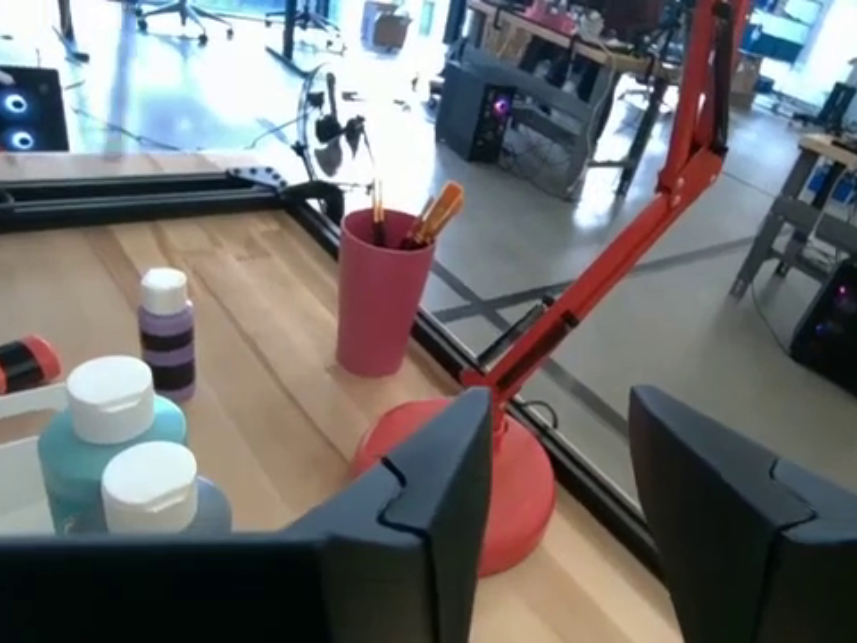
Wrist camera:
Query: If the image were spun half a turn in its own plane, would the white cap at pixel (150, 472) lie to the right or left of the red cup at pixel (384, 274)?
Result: right
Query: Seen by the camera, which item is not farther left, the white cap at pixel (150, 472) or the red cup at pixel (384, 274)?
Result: the red cup
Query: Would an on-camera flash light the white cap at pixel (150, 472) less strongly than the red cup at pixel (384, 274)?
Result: no
